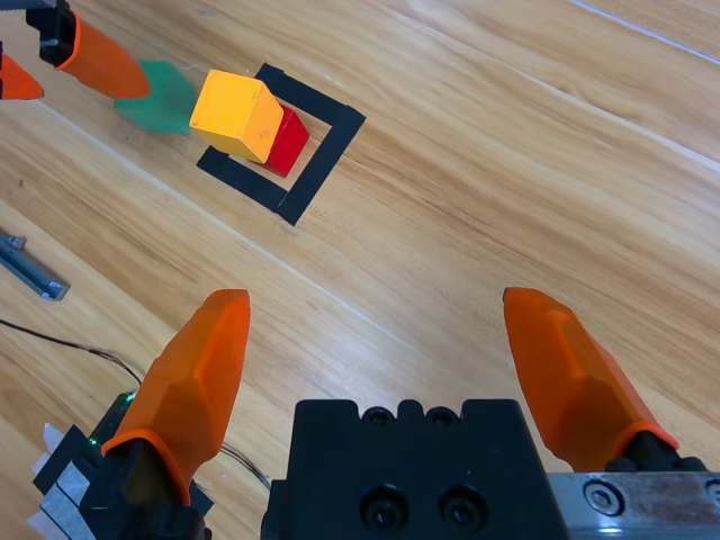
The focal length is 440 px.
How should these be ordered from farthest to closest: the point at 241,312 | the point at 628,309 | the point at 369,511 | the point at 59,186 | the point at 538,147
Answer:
the point at 59,186
the point at 538,147
the point at 628,309
the point at 241,312
the point at 369,511

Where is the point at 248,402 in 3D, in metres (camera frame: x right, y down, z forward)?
(-0.083, 0.092, 0.328)

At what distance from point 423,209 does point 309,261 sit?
93 millimetres

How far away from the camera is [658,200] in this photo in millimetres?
301

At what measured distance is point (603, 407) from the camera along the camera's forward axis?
0.092 meters

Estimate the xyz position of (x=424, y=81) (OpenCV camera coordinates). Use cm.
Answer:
(5.0, -15.3, 33.9)

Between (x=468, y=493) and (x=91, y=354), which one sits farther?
(x=91, y=354)

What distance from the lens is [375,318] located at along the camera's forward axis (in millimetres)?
321

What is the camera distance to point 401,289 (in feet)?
1.054

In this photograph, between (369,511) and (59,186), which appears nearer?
(369,511)

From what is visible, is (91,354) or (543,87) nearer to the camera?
(543,87)

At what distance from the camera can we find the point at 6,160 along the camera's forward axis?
393 mm

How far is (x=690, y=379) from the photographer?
28.3 centimetres

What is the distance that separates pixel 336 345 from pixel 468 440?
0.855 feet

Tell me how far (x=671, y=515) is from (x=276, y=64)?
0.383 meters

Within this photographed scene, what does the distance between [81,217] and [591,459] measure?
0.410m

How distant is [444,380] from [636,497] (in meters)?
0.243

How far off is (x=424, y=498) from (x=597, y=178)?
31.4 cm

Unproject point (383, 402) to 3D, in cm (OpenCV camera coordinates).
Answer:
(1.6, 8.7, 31.3)

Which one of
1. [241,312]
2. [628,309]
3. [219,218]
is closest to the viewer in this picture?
[241,312]

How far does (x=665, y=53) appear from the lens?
12.29 inches

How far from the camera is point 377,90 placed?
1.131 ft

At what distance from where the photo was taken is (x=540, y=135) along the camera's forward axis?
0.320 meters
